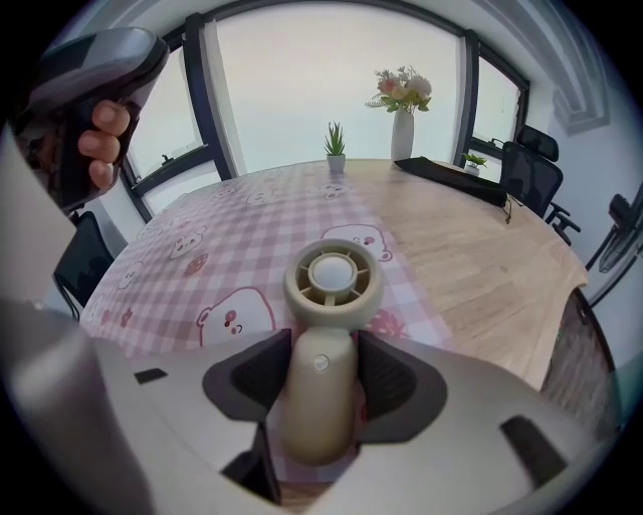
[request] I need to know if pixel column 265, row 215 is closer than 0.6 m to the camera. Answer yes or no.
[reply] Yes.
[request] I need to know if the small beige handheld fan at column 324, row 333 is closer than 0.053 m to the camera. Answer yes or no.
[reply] No.
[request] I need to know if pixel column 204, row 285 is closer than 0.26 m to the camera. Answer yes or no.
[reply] Yes.
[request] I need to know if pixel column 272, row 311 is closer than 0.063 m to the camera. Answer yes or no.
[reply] No.
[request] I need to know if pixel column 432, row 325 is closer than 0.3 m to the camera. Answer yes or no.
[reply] Yes.
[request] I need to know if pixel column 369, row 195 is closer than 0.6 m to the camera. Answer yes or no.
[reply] Yes.
